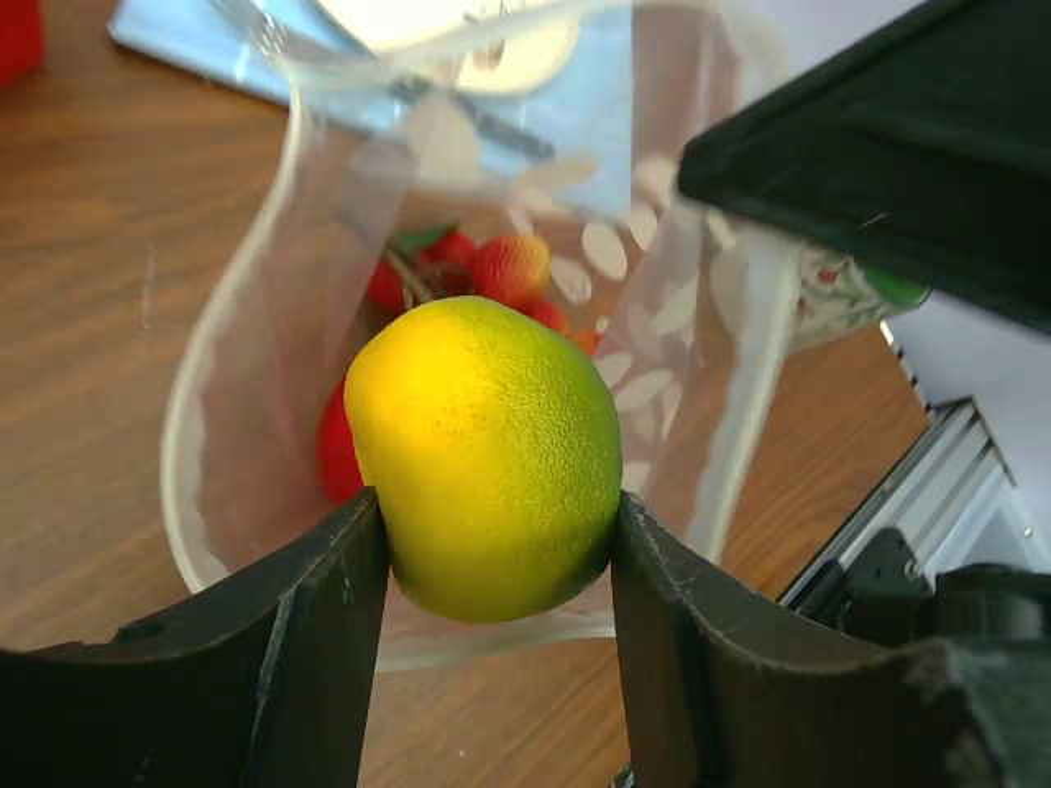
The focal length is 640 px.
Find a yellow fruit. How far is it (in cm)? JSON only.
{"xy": [483, 417], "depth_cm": 12.0}
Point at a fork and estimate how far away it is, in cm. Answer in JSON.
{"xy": [271, 36], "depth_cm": 34.5}
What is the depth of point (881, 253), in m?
0.12
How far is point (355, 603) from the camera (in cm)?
11.2
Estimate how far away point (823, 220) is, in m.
0.13
